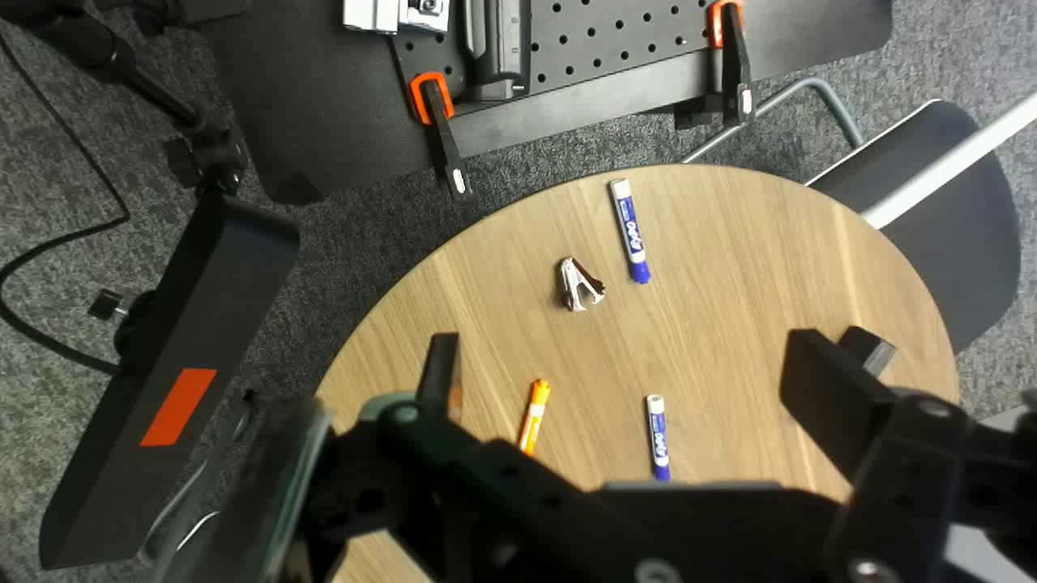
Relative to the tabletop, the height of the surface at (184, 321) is 15.2 inches.
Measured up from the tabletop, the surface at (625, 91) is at 2.8 inches.
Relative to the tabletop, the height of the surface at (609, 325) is 0.0 inches.
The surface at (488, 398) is 0.0 inches above the tabletop.
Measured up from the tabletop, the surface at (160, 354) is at 15.2 inches.
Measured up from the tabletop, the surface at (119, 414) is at 15.0 inches.
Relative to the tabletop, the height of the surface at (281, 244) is 14.7 inches.
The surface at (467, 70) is 3.3 inches above the tabletop.
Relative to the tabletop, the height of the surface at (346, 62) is 2.8 inches.
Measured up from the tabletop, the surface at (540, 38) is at 3.2 inches.
